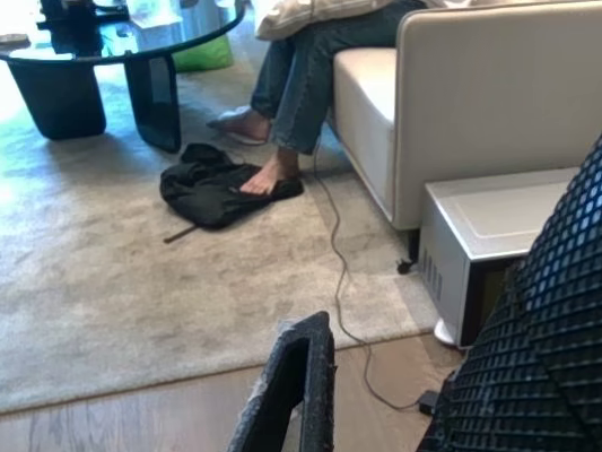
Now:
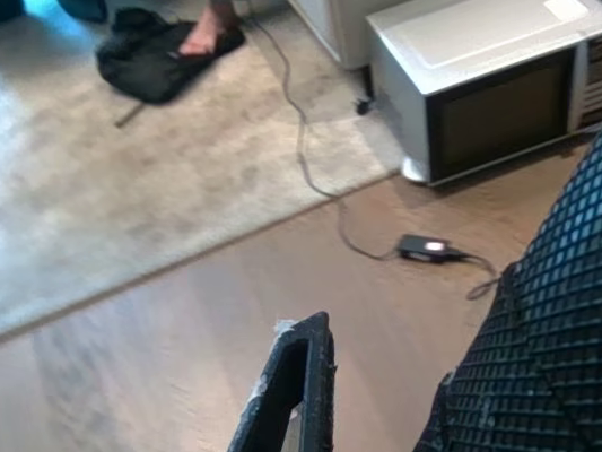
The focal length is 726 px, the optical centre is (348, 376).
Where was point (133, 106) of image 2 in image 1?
[185, 227]
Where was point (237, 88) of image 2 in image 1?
[287, 230]
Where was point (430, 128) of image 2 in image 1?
[470, 293]
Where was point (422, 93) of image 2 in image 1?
[470, 258]
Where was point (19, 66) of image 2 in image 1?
[86, 174]
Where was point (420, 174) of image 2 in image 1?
[451, 337]
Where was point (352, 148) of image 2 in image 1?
[388, 301]
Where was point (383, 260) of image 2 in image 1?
[402, 411]
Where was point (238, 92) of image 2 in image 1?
[287, 233]
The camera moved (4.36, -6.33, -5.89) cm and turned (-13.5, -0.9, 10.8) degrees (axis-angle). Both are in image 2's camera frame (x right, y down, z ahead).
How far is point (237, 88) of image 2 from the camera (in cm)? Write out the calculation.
Same point in image 1: (287, 230)
Lens distortion: small
Corrected for the turn = (287, 230) rotated by (13.5, 0.9, -10.8) degrees = (249, 56)
Shift in y = 56 - 88 = -32 px
Pixels from centre = 56 - 376 = -320 px
Depth = (focal length * move down - pixels from centre * move ahead) / shift = (726 * (-6.33) - (-320) * (-5.89)) / (-32) = (-4595.58 - 1884.8) / (-32) = -6480.38 / (-32) = 202.5 cm
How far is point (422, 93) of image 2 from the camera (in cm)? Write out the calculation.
Same point in image 1: (470, 258)
Lens distortion: small
Corrected for the turn = (470, 258) rotated by (13.5, 0.9, -10.8) degrees = (448, 48)
Shift in y = 48 - 93 = -45 px
Pixels from centre = 48 - 376 = -328 px
Depth = (focal length * move down - pixels from centre * move ahead) / shift = (726 * (-6.33) - (-328) * (-5.89)) / (-45) = (-4595.58 - 1931.92) / (-45) = -6527.5 / (-45) = 145.1 cm
